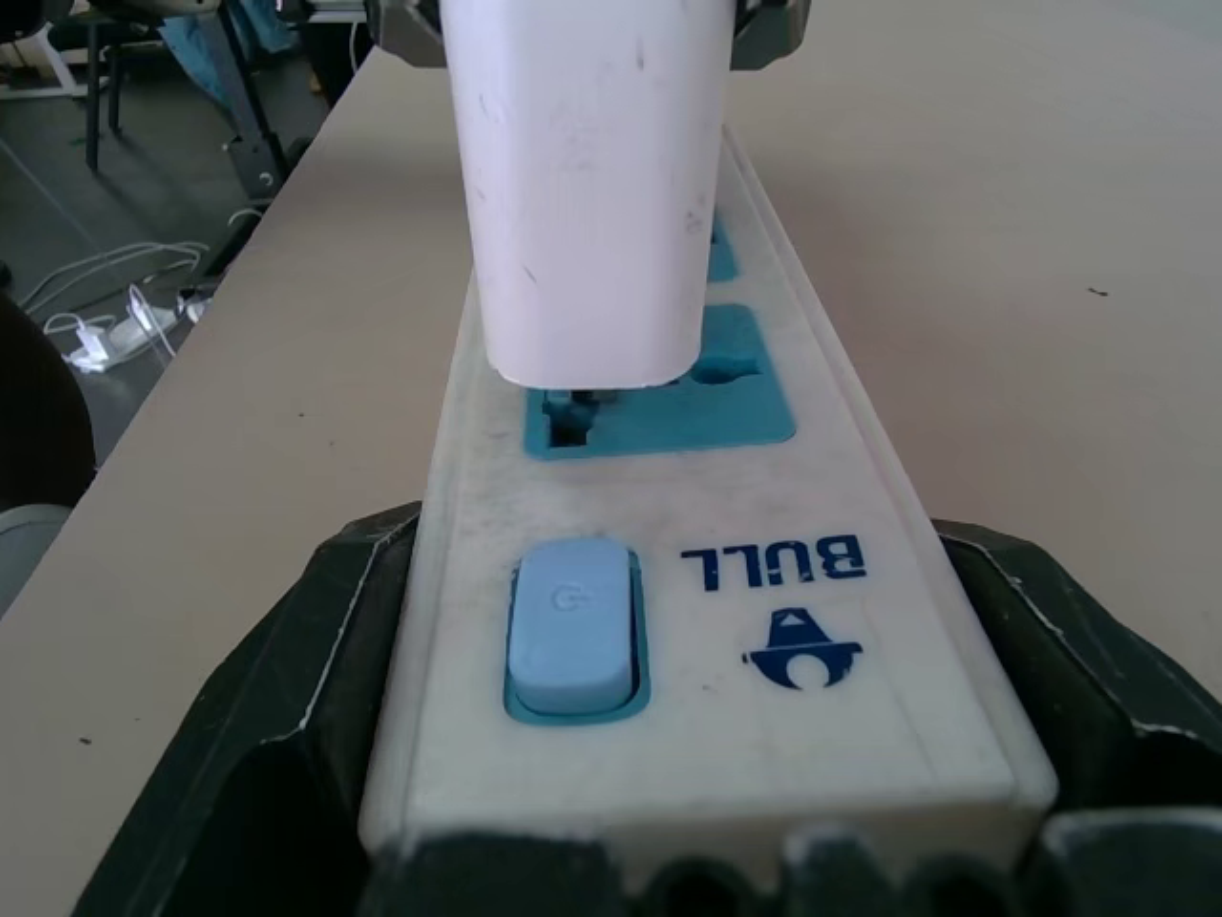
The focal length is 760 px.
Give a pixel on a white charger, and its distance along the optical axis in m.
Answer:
(587, 184), 0.067 m
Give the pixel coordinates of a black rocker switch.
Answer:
This image doesn't seem to have a black rocker switch in it.
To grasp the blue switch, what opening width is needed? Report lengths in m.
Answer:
0.011 m.
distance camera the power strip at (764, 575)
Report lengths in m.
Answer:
0.075 m.
